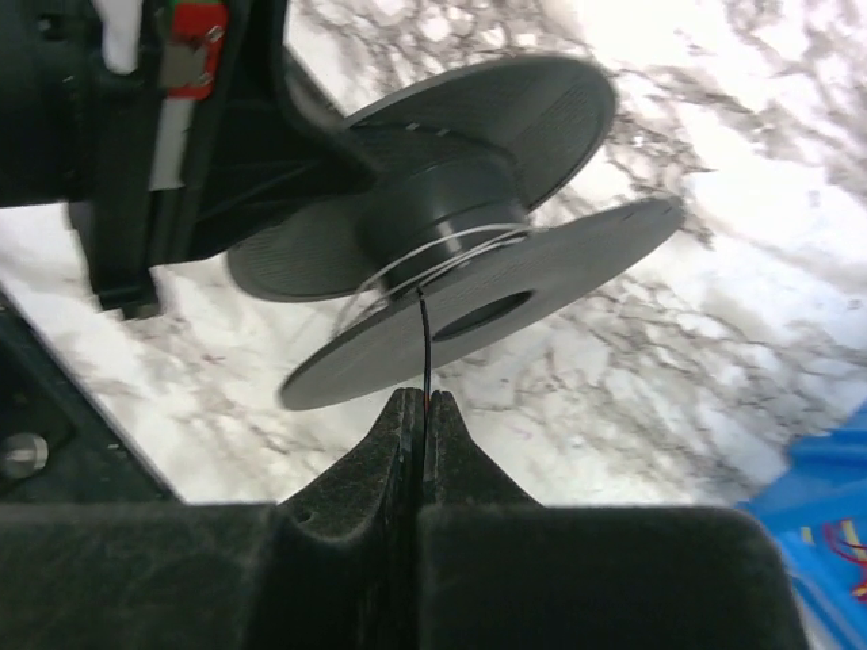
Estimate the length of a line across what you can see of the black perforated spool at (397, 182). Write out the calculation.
Actual size ≈ 16.6 cm
Edge pixels: (228, 256), (611, 90)
Size in pixels = √((611 - 228)² + (256 - 90)²) = 417 px
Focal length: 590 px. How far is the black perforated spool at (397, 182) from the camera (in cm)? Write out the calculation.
Depth = focal length × actual size / size in pixels = 590 × 16.6 / 417 = 23.5 cm
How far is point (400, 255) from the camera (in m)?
0.221
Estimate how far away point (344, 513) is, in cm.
7.4
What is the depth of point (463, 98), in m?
0.203
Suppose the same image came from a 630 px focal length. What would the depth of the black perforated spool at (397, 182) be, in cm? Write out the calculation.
Depth = focal length × actual size / size in pixels = 630 × 16.6 / 417 = 25.1 cm
